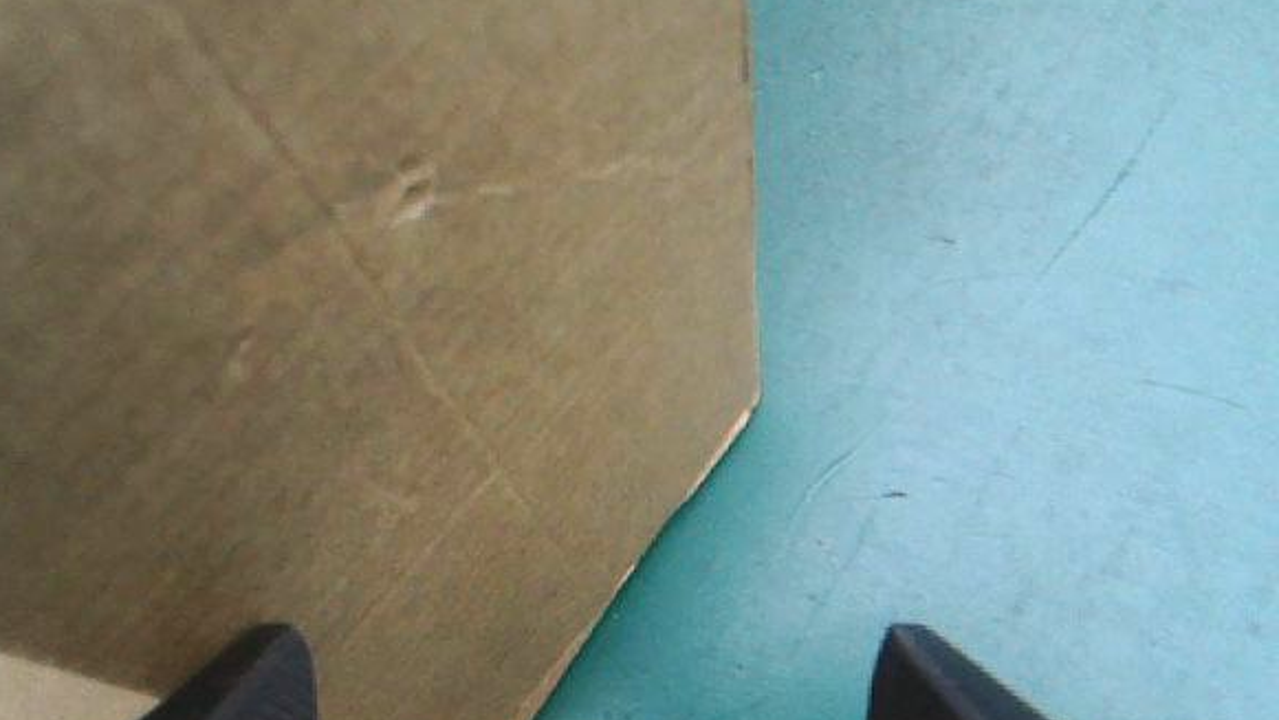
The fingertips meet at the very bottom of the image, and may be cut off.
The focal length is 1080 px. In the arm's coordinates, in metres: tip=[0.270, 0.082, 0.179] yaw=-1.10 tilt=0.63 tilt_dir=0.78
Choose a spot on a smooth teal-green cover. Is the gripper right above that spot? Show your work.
Smooth teal-green cover: pixel (1007, 445)
Going straight down, the gripper lands at: (689, 689)
Gap right in the picture: about 0.064 m
Gap up in the picture: about 0.049 m
Picture right, in the arm's axes = (cos(yaw), sin(yaw)) = (cos(-1.10), sin(-1.10)) = (0.454, -0.891)
Picture up, in the arm's axes = (-sin(yaw), cos(yaw)) = (0.891, 0.454)
Move = gap right * picture right + gap up * picture up = 0.064 * (0.454, -0.891) + 0.049 * (0.891, 0.454) = (0.073, -0.035) m
Goal = tip + move = (0.270, 0.082) + (0.073, -0.035) = (0.343, 0.047) m
Length of the move = sqrt(0.073^2 + (-0.035)^2) = 0.081 m
Lined up (within 0.02 m)? 0.081 >= 0.02, so no
